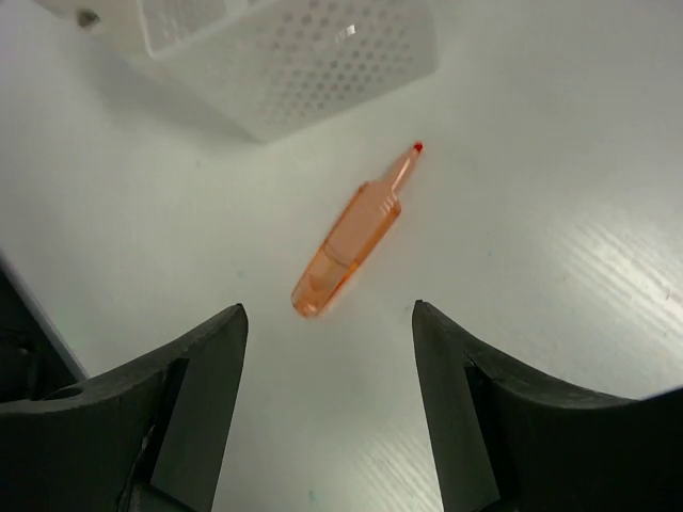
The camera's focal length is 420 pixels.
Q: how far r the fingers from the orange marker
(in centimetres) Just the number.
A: 9.8
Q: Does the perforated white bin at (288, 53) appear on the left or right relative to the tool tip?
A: left
